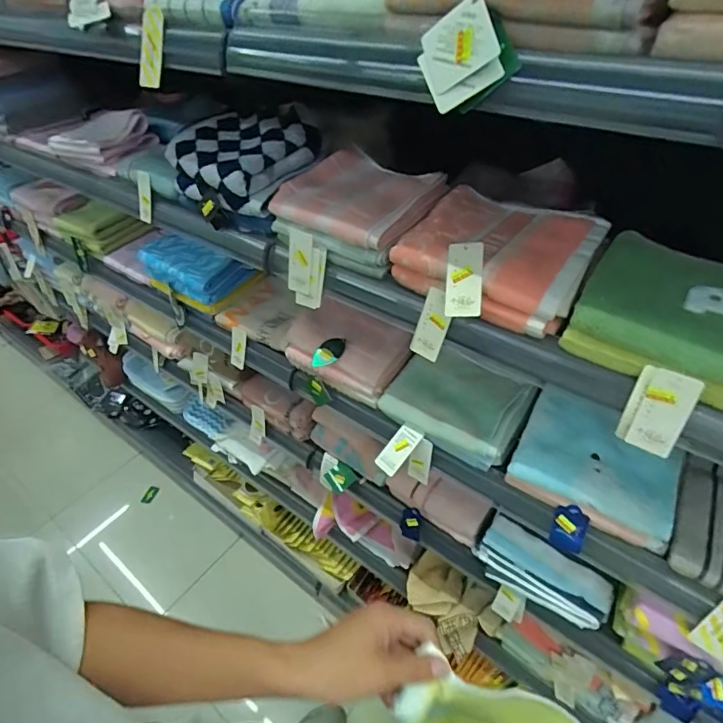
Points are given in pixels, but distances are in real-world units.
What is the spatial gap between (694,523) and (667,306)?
0.999ft

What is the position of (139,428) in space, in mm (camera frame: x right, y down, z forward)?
(-906, 274, 1872)

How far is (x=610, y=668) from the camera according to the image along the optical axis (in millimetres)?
718

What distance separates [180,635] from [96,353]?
1.46 meters

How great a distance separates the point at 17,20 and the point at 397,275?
67.7 centimetres

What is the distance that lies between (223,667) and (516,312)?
0.41 metres

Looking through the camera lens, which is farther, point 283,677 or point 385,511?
point 385,511

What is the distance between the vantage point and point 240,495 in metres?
1.58

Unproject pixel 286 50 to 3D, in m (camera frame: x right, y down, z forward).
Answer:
(-0.071, -0.298, 0.440)

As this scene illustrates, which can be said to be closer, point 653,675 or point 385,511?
point 653,675

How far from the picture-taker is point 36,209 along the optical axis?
43.95 inches

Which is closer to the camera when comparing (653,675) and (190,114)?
(653,675)

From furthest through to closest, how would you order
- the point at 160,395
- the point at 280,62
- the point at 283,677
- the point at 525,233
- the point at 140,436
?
the point at 140,436
the point at 160,395
the point at 525,233
the point at 280,62
the point at 283,677

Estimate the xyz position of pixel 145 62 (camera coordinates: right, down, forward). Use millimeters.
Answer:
(-241, -333, 512)

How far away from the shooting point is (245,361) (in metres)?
0.89

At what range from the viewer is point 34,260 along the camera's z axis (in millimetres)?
1371

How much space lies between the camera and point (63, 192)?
1.11m

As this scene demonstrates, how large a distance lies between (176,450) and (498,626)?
1.31 meters

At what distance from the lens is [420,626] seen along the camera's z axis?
398mm

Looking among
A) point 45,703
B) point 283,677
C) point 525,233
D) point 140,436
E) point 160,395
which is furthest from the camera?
point 140,436

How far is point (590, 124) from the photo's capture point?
0.31m

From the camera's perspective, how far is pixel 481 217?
1.811ft

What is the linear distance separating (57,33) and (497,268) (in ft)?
2.06
